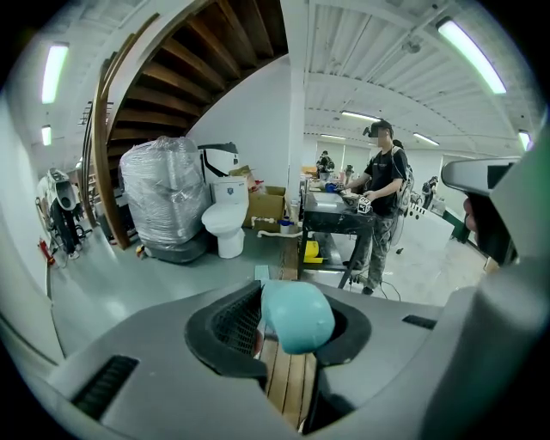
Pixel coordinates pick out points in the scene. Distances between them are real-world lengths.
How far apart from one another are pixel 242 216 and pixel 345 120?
6021mm

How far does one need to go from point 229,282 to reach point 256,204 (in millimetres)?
1141

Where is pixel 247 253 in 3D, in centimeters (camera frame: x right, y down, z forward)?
(-33.0, 44.4, 157.5)

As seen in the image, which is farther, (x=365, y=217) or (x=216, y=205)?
(x=216, y=205)

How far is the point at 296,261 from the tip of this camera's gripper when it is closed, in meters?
1.469

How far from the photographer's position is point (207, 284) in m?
1.138

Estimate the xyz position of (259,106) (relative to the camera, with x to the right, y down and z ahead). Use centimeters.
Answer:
(-25.2, -193.9, 185.5)

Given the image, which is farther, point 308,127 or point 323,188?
point 308,127

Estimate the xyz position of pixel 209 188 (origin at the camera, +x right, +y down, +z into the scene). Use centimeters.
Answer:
(-99.5, -45.5, 184.8)

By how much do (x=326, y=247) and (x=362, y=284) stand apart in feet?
2.502

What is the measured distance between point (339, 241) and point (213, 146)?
2.793m

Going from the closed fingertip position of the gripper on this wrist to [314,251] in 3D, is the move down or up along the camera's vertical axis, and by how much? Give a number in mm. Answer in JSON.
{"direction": "down", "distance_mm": 311}

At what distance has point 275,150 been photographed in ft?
7.133

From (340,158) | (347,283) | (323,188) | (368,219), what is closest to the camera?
(368,219)

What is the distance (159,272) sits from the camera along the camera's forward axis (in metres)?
1.147

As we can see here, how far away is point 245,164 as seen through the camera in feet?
7.420

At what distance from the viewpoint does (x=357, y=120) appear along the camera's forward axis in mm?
4049

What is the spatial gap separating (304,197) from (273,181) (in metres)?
1.114

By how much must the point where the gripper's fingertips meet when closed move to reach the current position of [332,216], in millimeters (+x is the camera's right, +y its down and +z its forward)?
(462, -65, 903)

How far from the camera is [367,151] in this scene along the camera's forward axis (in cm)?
624.1

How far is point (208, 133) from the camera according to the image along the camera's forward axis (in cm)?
205.7

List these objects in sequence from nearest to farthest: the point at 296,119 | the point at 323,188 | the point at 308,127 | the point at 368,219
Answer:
the point at 368,219
the point at 323,188
the point at 296,119
the point at 308,127

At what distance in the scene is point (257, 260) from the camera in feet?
4.859

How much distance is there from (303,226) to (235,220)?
68.3cm

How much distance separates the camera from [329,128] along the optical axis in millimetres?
5588

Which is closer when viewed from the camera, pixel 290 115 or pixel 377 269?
pixel 377 269

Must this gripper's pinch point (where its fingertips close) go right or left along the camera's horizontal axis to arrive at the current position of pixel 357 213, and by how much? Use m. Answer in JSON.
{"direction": "right", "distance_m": 0.706}
